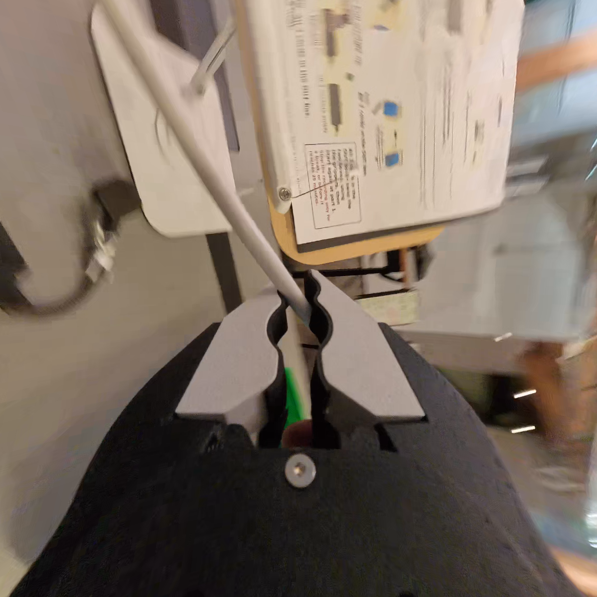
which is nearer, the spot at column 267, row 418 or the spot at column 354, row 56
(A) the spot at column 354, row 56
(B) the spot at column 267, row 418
B
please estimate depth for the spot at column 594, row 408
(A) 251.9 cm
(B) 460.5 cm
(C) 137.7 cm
A
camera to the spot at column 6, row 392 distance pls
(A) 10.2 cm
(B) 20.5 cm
B
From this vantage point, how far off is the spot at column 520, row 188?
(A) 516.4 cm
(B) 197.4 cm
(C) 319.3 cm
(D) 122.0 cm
C
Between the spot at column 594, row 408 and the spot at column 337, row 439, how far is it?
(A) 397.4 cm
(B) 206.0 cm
A
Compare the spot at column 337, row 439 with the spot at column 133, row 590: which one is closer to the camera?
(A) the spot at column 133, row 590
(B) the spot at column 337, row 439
A
